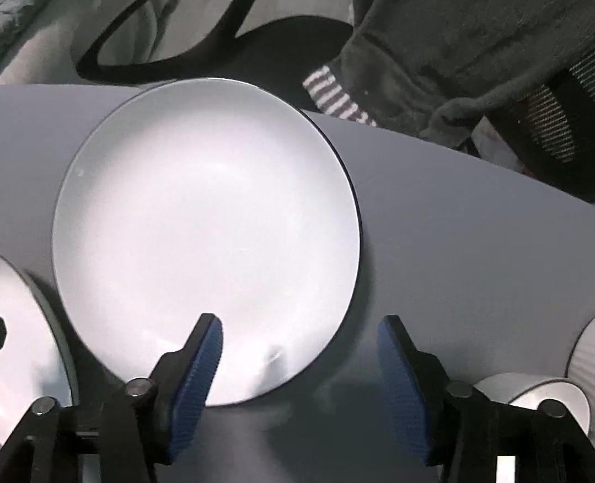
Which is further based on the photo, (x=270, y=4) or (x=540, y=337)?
(x=270, y=4)

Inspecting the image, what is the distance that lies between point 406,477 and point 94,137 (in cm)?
29.4

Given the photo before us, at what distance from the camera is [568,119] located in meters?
0.246

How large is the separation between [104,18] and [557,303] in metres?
0.497

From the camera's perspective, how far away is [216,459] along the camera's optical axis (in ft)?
0.634

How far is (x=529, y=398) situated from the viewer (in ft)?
0.437

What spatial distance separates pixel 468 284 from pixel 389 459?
12.9cm

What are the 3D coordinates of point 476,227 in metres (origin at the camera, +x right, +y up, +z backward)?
(0.112, 0.009, -0.191)

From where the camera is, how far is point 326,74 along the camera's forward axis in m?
0.400

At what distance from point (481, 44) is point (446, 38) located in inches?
1.59

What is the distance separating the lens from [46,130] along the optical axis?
202mm

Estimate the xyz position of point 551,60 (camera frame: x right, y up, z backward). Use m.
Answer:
(0.233, 0.166, -0.214)

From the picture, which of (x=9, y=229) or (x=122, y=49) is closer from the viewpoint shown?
(x=9, y=229)

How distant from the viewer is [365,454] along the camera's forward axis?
19.1 cm

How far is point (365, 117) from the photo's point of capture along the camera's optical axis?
0.390 m

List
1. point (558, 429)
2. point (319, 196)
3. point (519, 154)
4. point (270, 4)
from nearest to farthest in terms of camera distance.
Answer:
point (558, 429)
point (319, 196)
point (519, 154)
point (270, 4)

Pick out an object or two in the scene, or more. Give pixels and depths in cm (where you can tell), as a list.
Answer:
- small plate [5,350]
- large plate [209,245]: 18.6 cm

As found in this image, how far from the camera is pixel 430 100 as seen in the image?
0.366 meters
